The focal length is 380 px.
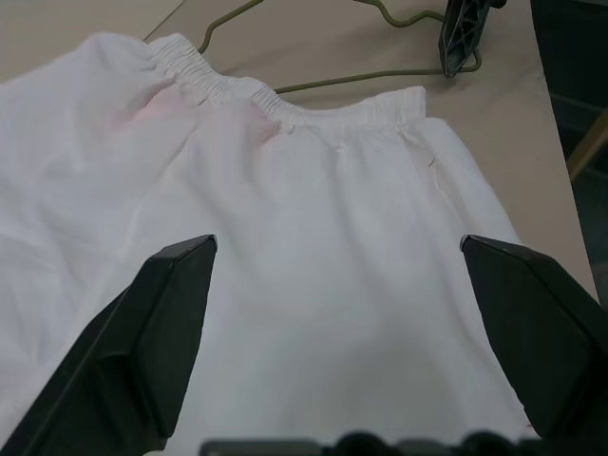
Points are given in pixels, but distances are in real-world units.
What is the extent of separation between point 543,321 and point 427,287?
5.32 inches

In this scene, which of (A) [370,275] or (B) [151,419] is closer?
(B) [151,419]

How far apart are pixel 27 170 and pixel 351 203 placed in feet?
0.779

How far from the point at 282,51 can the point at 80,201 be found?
23.6 cm

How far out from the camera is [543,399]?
0.071 metres

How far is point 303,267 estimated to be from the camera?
21.5 cm

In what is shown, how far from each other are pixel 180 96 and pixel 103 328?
0.957ft

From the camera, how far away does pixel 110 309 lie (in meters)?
0.066

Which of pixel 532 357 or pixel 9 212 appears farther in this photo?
pixel 9 212

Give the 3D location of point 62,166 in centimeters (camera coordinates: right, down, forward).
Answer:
(-17.9, -4.5, 27.3)

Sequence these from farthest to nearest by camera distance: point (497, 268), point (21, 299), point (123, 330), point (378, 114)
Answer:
point (378, 114) → point (21, 299) → point (497, 268) → point (123, 330)

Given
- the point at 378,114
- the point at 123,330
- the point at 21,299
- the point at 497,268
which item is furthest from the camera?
the point at 378,114

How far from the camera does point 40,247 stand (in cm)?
22.9

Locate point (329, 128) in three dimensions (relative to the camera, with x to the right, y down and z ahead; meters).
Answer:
(0.018, -0.076, 0.289)

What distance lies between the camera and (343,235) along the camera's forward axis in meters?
0.229

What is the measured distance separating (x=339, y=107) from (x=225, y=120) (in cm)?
9.5

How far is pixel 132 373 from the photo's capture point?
0.060 m

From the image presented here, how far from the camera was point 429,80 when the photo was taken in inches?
13.16

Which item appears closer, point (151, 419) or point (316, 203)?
point (151, 419)

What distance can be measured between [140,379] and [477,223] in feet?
0.692

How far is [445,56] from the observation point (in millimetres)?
300

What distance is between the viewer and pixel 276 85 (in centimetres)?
33.7

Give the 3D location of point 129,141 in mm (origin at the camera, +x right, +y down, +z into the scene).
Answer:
(-135, -67, 285)
